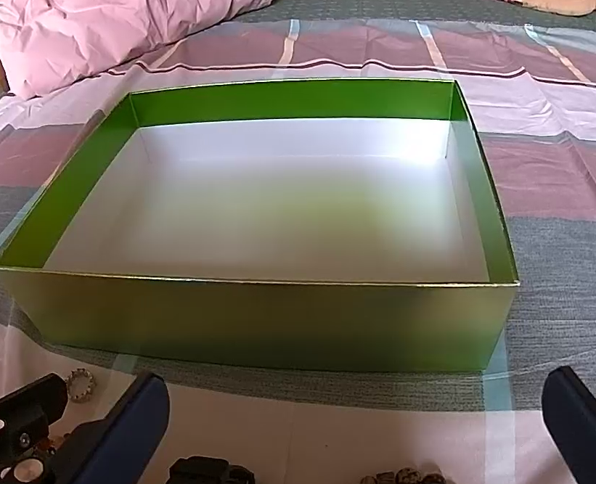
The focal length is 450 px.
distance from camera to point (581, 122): 390 millimetres.
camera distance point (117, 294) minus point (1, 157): -263 millimetres.
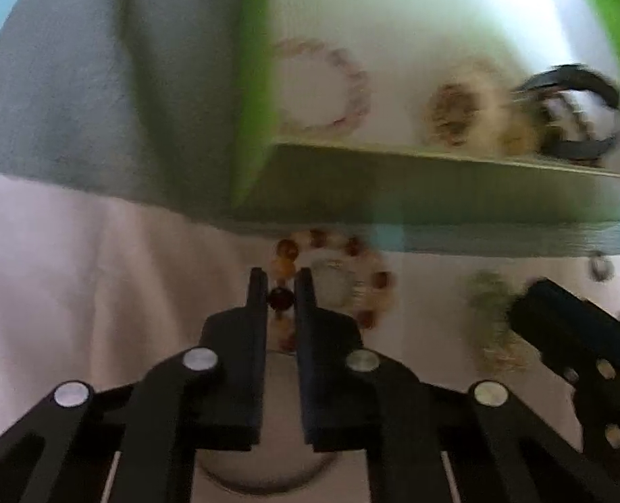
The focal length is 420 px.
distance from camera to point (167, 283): 143 millimetres.
